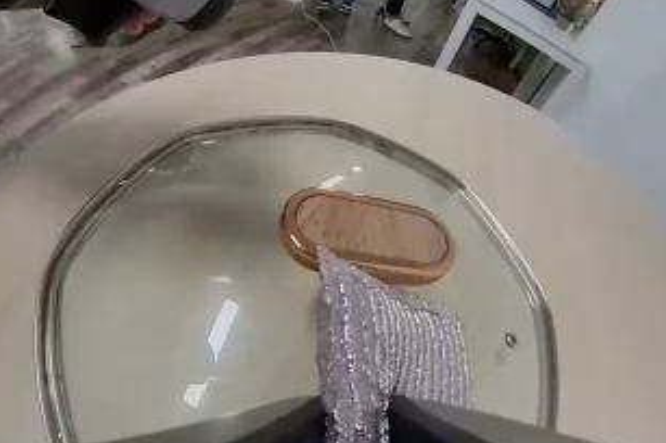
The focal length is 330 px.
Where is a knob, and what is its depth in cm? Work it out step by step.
Pixel: (365, 235)
Endpoints: (279, 222), (455, 252)
Span in the image = √((455 − 279)² + (252 − 222)²) = 179 px
Actual span ≈ 7.7 cm
Distance = focal length × actual span / span in the image = 330 × 7.7 / 179 = 14.2 cm
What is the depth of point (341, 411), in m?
0.10
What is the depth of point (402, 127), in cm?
32.8
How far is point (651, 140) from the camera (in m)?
0.91
